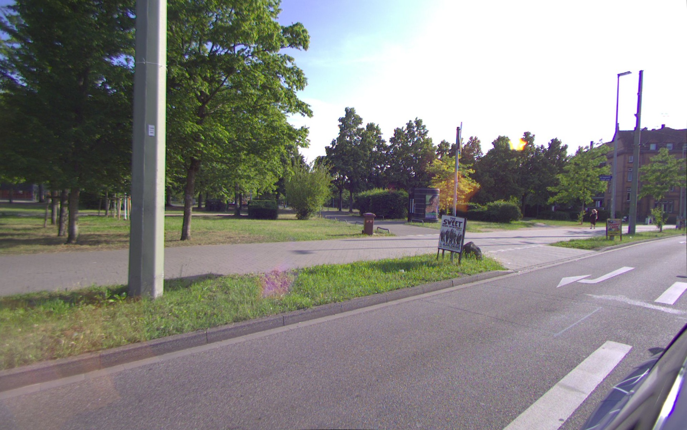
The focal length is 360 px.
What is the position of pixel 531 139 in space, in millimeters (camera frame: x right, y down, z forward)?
(29881, -10659, 55237)

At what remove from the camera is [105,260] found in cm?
719

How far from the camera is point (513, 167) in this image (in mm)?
54550

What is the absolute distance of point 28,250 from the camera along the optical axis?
796 centimetres

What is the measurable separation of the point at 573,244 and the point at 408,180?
3587 cm

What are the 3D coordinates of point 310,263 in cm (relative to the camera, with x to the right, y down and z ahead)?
(-63, 113, 788)

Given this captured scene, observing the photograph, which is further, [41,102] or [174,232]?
[174,232]

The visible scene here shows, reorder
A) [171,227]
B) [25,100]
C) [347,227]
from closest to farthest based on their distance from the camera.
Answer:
[25,100] < [171,227] < [347,227]

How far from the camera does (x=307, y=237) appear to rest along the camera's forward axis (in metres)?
12.8

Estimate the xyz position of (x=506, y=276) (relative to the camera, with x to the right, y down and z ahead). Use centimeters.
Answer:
(394, 147, 834)

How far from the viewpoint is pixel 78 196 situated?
31.0 feet

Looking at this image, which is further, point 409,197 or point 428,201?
point 409,197

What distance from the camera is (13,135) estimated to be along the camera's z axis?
10156 millimetres

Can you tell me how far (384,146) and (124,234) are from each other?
148 feet

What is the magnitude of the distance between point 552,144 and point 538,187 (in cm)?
780

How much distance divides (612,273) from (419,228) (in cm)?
1166

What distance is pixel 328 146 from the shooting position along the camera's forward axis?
48.0 m

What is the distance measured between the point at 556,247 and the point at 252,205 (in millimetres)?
20104

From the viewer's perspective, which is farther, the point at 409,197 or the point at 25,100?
the point at 409,197

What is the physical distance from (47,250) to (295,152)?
44.4 m

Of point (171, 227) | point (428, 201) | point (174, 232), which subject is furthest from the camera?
point (428, 201)

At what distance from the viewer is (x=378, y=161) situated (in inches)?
1926

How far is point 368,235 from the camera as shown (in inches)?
583
